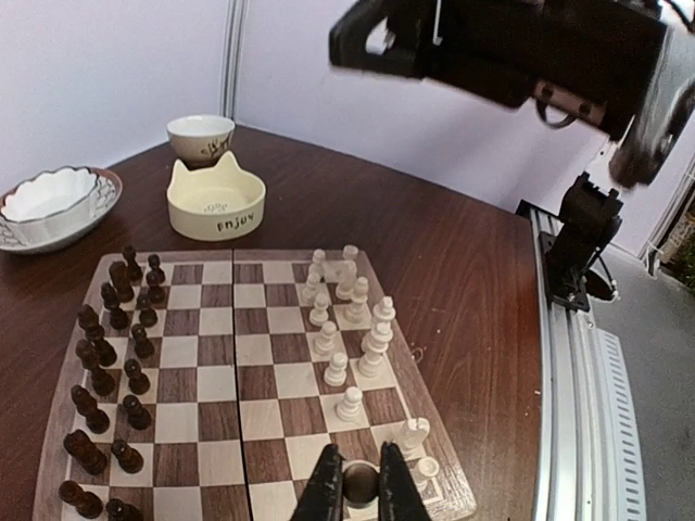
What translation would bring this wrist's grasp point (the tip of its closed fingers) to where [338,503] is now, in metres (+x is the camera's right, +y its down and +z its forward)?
(-0.005, -0.001, -0.022)

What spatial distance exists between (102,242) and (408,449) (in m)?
0.399

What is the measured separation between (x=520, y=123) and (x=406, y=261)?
393 millimetres

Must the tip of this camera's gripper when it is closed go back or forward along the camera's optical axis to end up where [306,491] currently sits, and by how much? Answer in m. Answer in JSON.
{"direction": "back", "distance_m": 0.024}

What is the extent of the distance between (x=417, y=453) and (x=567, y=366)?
0.228 metres

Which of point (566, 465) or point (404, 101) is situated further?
point (404, 101)

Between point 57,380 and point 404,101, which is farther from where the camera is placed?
point 404,101

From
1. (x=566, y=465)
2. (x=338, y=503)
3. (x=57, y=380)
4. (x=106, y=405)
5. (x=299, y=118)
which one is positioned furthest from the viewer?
(x=299, y=118)

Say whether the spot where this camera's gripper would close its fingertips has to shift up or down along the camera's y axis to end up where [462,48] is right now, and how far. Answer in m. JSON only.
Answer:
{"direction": "up", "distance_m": 0.160}

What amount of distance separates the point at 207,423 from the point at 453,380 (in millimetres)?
212

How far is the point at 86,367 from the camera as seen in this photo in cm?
18.8

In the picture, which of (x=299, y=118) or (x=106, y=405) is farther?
(x=299, y=118)

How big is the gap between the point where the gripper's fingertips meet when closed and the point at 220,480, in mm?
146

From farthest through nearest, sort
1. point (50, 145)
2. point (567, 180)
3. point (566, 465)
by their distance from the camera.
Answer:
point (567, 180) → point (50, 145) → point (566, 465)

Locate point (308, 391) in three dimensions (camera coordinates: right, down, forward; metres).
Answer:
(-0.035, 0.087, 0.253)

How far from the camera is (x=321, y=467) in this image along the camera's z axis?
79 millimetres

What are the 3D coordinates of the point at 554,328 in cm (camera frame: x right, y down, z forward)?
(24.0, 7.0, 39.9)

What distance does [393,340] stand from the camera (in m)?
0.309

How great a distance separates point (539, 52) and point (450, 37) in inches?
1.74

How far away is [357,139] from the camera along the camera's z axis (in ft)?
2.455

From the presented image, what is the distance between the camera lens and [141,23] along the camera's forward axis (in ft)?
1.525

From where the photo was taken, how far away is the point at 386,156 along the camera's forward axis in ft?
2.453

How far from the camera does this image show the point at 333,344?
0.287 m

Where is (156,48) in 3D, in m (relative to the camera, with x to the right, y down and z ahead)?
(-0.375, -0.416, 0.527)

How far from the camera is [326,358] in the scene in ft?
0.919

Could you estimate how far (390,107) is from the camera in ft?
2.252

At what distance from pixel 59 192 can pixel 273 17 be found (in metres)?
0.574
